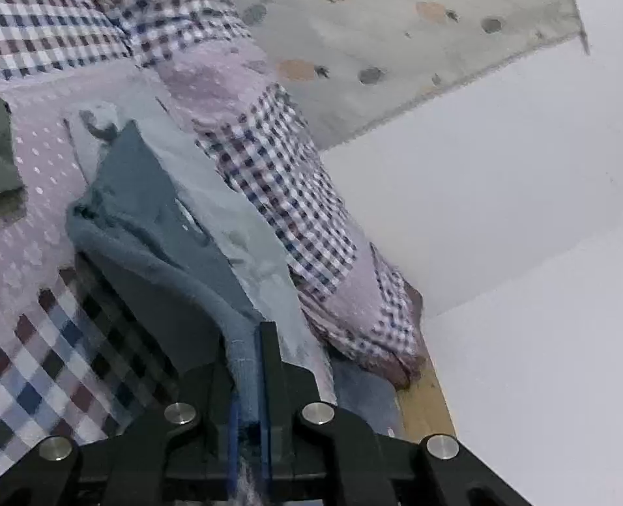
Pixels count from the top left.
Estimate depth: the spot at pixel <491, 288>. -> 2.00 m
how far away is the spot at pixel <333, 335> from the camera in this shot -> 1.42 m
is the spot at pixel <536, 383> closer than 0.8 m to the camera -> no
